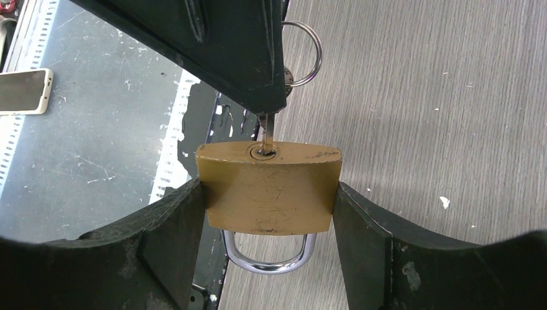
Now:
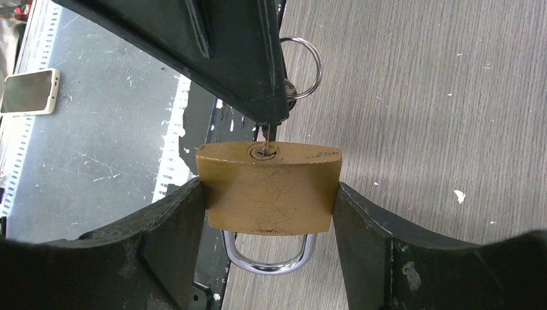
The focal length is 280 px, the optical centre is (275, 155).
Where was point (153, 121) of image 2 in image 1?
[151, 124]
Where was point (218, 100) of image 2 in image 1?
[218, 106]
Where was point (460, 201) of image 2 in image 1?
[445, 207]
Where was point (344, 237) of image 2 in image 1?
on the gripper
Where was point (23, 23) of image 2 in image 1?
[12, 20]
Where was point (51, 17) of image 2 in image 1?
[45, 16]
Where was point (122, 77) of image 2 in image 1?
[119, 80]
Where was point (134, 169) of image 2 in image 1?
[131, 172]
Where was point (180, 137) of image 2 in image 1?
[179, 141]
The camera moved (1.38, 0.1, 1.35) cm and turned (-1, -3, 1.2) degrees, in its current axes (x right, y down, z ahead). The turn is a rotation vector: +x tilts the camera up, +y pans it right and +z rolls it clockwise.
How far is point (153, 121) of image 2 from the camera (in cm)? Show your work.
Match in image 1: (151, 124)
Lens distortion: small
Corrected for the turn = (151, 124) rotated by (1, 3, -1.2) degrees = (167, 122)
Shift in x = 167 - 153 = 14 px
Pixels from centre = 167 - 275 = -108 px
Depth = (focal length · move right - pixels from centre · move ahead) / shift = (280 · 1.38 - (-108) · 1.35) / 14 = (386.4 - (-145.8)) / 14 = 532.2 / 14 = 38.0 cm
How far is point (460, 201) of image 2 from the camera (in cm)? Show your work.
Match in image 1: (445, 207)
Lens distortion: small
Corrected for the turn = (445, 207) rotated by (1, 3, -1.2) degrees = (466, 200)
Shift in x = 466 - 460 = 6 px, too small to triangulate
Depth by eye ≈ 21.7 cm
